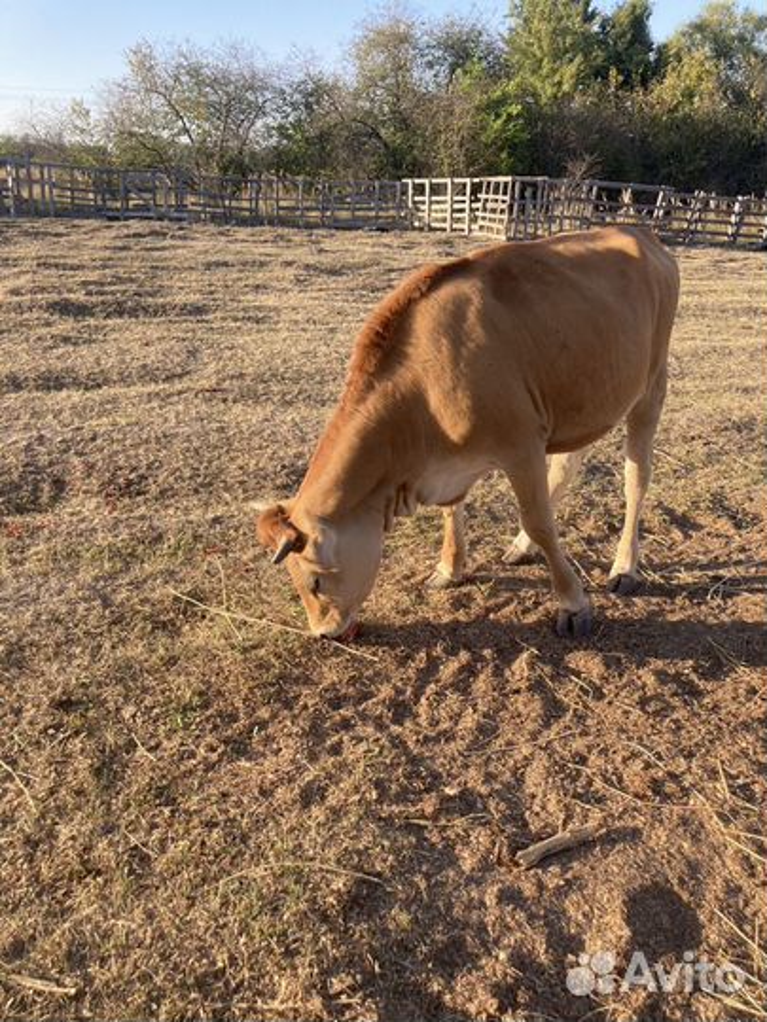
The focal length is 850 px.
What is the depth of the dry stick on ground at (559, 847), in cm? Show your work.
Edges: (515, 864), (598, 826)
True size: about 33.6 cm
Apparent size = sqrt((598 - 515)^2 + (864 - 826)^2) = 91 px
Distance from the camera = focal length * true size / apparent size = 850 * 33.6 / 91 = 313.8 cm
